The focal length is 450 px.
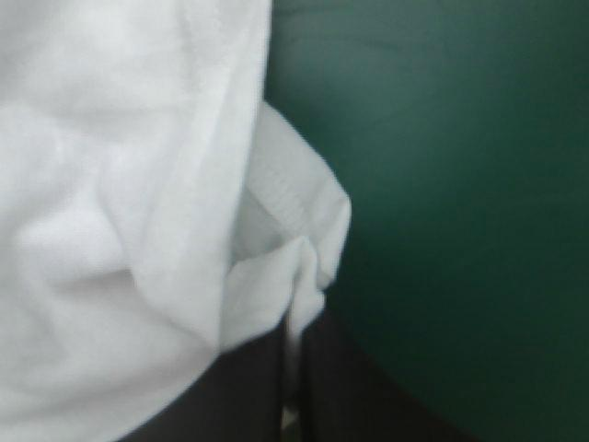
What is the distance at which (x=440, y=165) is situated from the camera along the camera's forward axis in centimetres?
11.5

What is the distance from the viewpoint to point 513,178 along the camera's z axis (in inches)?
4.56

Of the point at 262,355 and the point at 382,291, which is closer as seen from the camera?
the point at 262,355

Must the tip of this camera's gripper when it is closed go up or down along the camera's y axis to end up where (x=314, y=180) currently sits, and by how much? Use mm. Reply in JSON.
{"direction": "up", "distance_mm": 36}

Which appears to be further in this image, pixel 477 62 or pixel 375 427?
pixel 477 62

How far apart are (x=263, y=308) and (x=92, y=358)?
0.166 ft

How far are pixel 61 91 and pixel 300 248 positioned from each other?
0.236ft

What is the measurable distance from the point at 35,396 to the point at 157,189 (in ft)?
0.208

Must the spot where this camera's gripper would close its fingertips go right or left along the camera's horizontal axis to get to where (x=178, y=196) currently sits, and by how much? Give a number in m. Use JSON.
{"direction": "left", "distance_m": 0.030}

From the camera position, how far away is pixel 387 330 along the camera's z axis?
0.404 ft

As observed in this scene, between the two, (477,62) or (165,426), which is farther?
(477,62)

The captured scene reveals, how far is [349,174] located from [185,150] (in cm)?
4.2

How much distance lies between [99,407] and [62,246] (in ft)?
0.142

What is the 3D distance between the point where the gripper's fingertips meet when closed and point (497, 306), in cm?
5.4

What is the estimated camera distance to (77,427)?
0.394 ft

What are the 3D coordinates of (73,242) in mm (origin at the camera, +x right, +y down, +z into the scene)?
(-56, 11, 117)

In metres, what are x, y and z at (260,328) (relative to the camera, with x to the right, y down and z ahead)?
(-0.006, 0.026, 0.092)

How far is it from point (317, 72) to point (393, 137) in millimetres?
25

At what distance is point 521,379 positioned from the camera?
127 millimetres

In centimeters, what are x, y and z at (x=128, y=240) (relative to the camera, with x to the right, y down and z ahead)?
(-4.1, 1.1, 11.6)

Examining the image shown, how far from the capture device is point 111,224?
0.384 ft

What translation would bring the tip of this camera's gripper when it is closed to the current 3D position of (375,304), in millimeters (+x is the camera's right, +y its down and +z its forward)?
(21, -3, 2)

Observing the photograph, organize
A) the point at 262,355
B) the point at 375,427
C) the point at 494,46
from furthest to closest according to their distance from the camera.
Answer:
the point at 494,46 → the point at 262,355 → the point at 375,427

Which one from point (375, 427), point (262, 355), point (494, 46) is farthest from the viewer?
point (494, 46)

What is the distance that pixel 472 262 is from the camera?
12.0 cm

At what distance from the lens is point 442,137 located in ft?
0.372

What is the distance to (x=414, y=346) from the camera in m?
0.124
